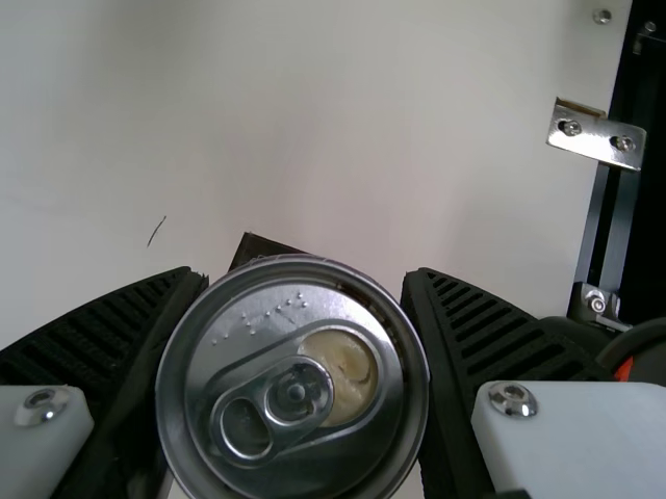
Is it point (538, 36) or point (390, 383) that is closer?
point (390, 383)

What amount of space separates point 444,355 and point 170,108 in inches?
10.63

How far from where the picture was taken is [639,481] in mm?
56

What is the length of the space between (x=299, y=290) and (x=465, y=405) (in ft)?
0.145

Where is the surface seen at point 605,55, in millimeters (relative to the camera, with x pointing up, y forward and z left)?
(143, 306, -207)

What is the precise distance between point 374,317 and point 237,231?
0.193 m

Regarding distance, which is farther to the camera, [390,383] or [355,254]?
[355,254]

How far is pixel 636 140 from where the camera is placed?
29.7cm

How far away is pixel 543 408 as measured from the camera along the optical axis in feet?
0.218

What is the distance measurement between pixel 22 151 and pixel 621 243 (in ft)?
1.393

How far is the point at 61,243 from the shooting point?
0.879ft

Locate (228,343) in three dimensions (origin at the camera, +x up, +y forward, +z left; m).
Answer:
(-0.023, 0.092, 0.024)

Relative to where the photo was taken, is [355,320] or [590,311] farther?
[590,311]

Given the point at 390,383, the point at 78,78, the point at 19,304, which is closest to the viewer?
the point at 390,383

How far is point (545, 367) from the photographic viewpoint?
0.079 meters

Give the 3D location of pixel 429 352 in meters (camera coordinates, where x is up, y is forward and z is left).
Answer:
(-0.025, 0.091, -0.022)

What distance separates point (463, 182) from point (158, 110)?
221mm

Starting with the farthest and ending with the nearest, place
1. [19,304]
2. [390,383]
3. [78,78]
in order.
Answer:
[78,78]
[19,304]
[390,383]

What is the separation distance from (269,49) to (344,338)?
0.266 metres

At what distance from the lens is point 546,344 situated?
0.273 ft

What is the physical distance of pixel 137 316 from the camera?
0.318 feet

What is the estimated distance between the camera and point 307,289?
0.320ft

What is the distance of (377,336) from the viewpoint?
0.311ft
